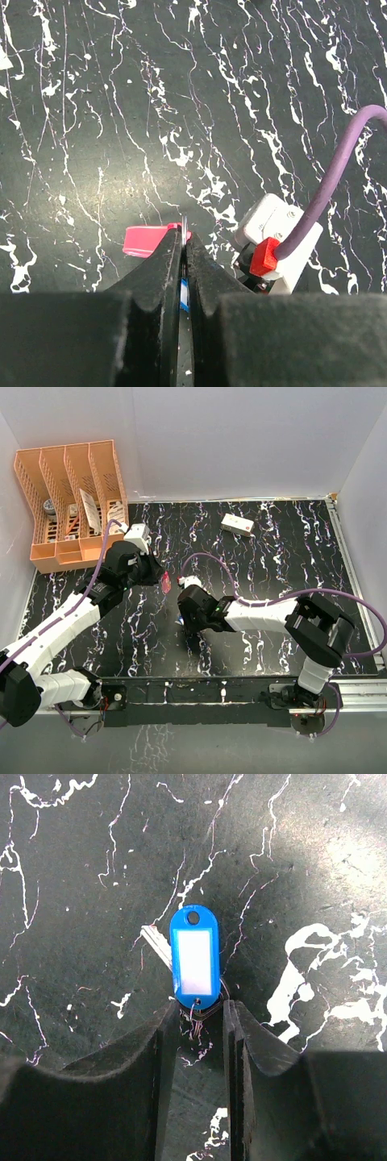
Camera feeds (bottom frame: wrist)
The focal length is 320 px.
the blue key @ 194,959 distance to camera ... 13 centimeters
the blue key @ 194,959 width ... 2 centimeters
